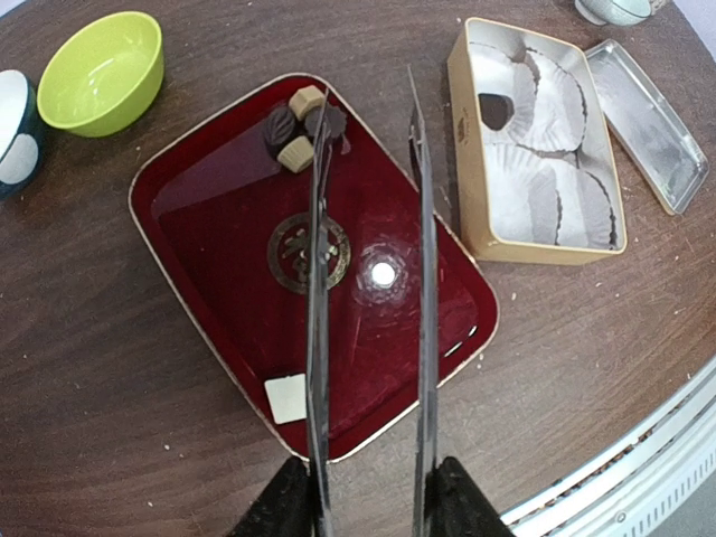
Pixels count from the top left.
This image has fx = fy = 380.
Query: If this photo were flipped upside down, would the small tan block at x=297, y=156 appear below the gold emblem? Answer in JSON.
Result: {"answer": "yes"}
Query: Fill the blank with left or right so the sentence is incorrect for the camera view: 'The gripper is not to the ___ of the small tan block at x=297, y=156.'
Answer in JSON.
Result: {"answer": "right"}
